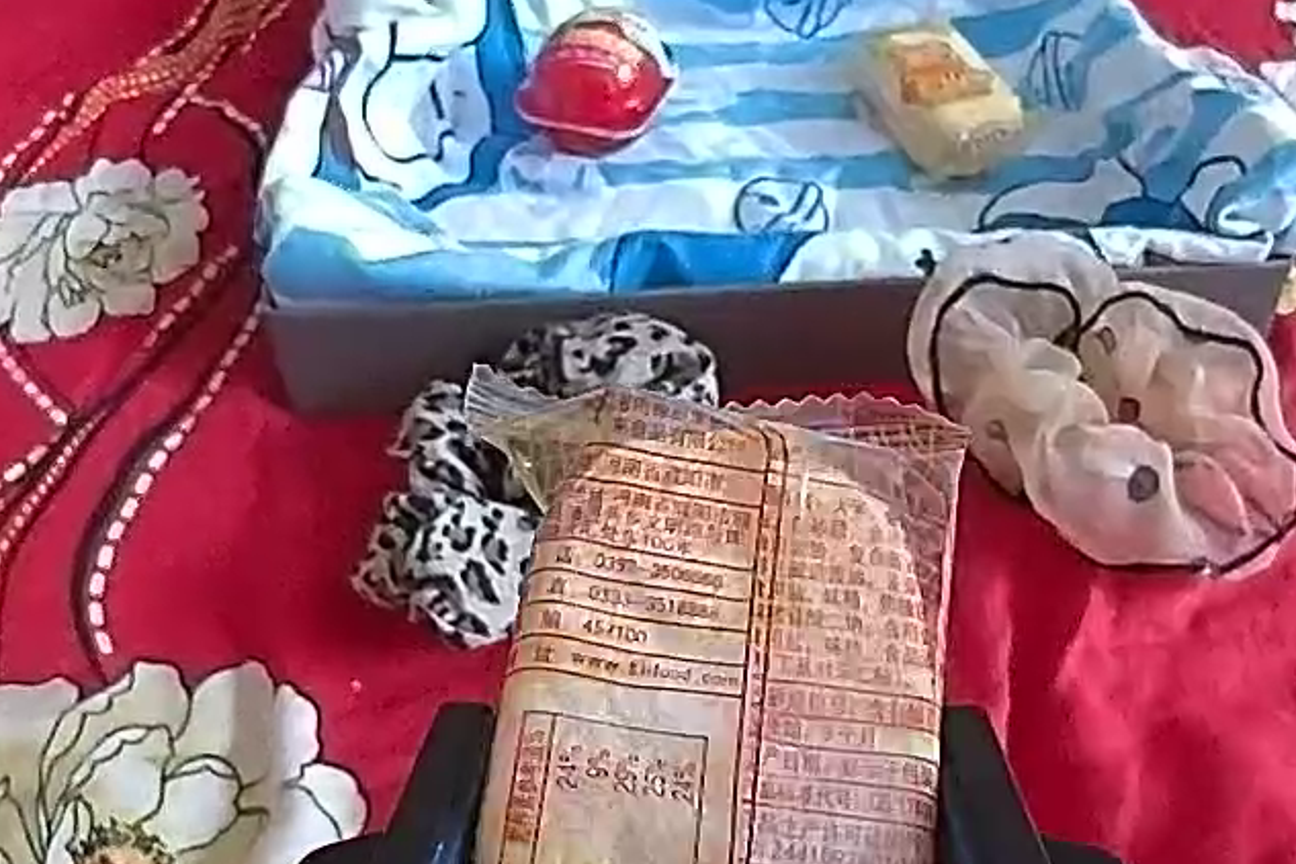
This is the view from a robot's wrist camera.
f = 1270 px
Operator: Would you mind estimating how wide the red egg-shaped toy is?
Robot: 44 mm
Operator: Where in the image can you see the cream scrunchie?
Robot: [1104, 422]
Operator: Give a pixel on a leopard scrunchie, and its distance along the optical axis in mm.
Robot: [449, 484], 302 mm
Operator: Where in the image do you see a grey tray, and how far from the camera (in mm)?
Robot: [375, 349], 334 mm
